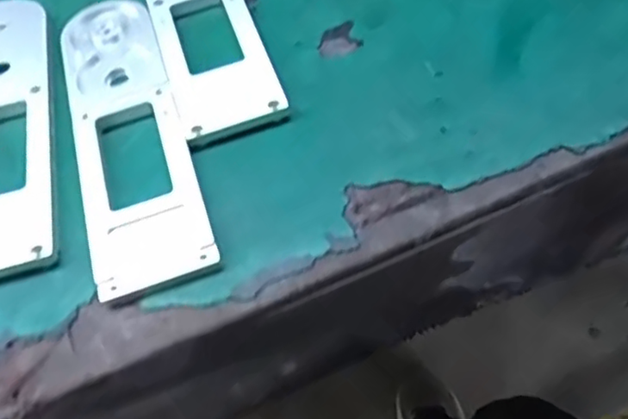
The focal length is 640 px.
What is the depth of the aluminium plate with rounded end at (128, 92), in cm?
48.7
